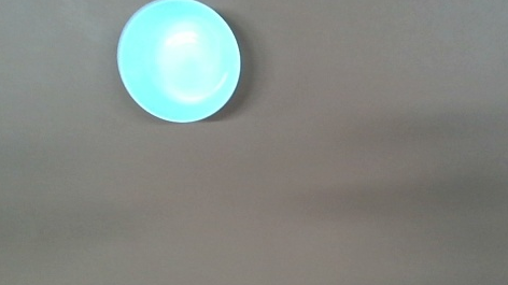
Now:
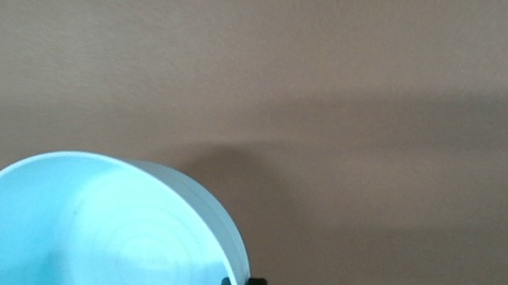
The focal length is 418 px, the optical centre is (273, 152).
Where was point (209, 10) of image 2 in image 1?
out of view
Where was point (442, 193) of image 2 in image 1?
[315, 14]
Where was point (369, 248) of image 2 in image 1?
[280, 47]
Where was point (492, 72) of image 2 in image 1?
out of view
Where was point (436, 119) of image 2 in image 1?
out of view
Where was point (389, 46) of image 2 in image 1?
out of view
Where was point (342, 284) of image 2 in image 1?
[267, 69]
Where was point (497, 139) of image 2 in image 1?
out of view
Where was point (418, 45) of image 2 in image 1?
out of view
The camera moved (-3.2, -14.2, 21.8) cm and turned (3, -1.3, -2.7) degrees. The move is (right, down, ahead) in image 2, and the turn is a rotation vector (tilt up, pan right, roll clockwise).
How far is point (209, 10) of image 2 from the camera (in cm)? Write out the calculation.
Match in image 1: out of view, so can't triangulate
Depth ≈ 21.5 cm
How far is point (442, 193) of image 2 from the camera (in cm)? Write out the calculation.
Match in image 1: (315, 14)
Lens distortion: small
Without the rotation = (315, 14) rotated by (-3, 1.3, 2.7) degrees = (330, 40)
Disparity in y = 40 - 193 = -153 px
Pixels from centre = 40 - 152 = -112 px
Depth = (focal length * move down - pixels from centre * move ahead) / disparity = (418 * (-14.2) - (-112) * 21.8) / (-153) = (-5935.6 - (-2441.6)) / (-153) = -3494 / (-153) = 22.8 cm
